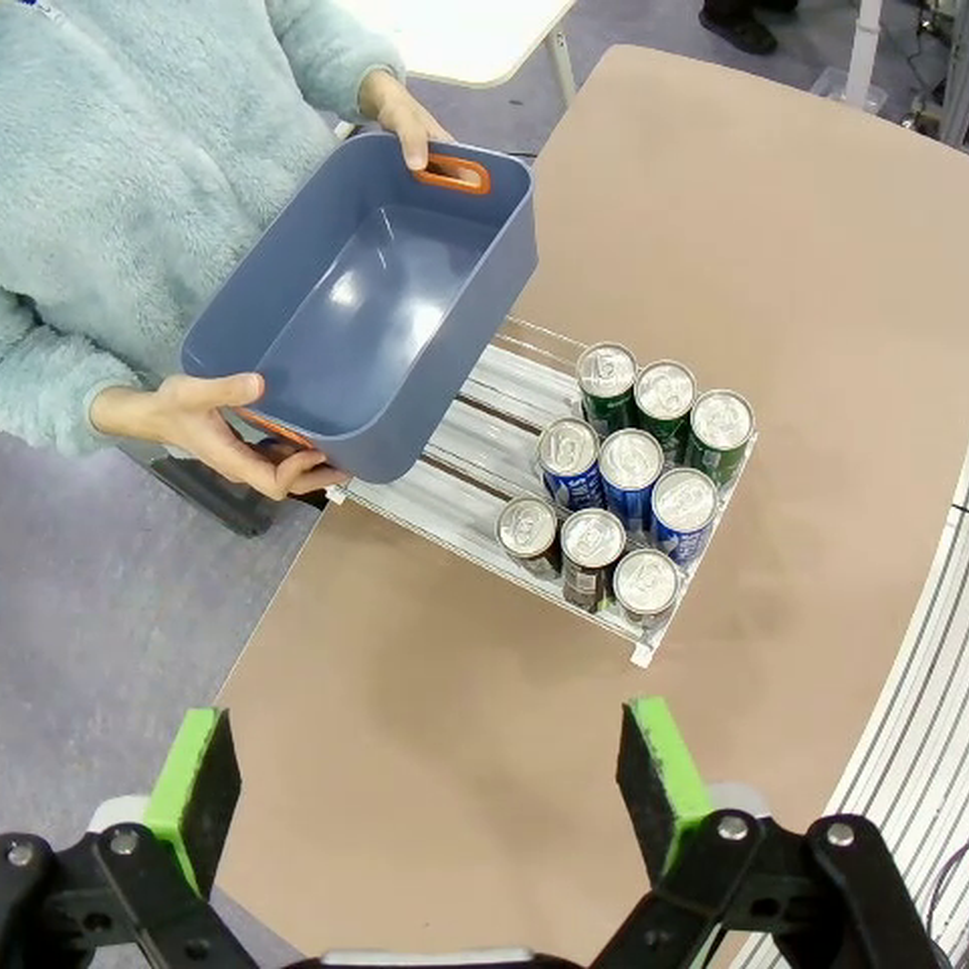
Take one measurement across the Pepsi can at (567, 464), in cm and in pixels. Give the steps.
Physical size ≈ 4.6 cm
Opposite edges: (540, 467), (596, 462)
Size in pixels = sqrt((596 - 540)^2 + (467 - 462)^2) = 56 px
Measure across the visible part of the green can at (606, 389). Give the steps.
Physical size ≈ 3.9 cm
Opposite edges: (582, 394), (631, 385)
Size in pixels = sqrt((631 - 582)^2 + (394 - 385)^2) = 50 px
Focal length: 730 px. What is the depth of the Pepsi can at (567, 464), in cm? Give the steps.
Distance = focal length * physical size / size in pixels = 730 * 4.6 / 56 = 60.0 cm
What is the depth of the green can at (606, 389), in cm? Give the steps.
Distance = focal length * physical size / size in pixels = 730 * 3.9 / 50 = 56.9 cm
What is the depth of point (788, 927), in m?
0.087
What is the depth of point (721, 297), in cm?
72.8
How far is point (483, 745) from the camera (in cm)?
66.6
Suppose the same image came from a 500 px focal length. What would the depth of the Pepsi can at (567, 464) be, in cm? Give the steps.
Distance = focal length * physical size / size in pixels = 500 * 4.6 / 56 = 41.1 cm
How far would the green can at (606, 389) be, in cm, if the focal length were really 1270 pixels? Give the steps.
Distance = focal length * physical size / size in pixels = 1270 * 3.9 / 50 = 99.1 cm
